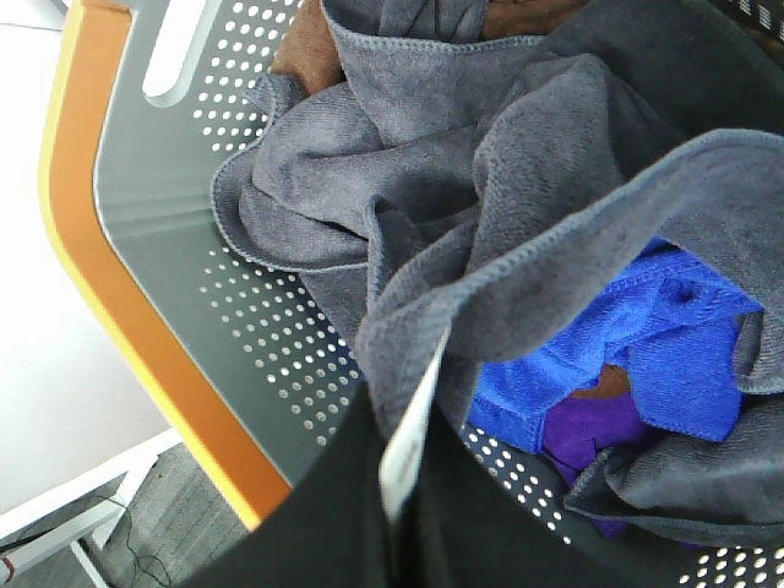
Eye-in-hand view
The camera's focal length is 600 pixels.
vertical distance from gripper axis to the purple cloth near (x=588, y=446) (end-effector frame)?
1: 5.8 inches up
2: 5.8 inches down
2
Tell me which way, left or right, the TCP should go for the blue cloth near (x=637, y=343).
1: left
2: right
2
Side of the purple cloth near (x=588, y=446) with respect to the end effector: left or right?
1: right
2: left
1
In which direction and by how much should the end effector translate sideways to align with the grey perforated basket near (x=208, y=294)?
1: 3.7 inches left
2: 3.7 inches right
1
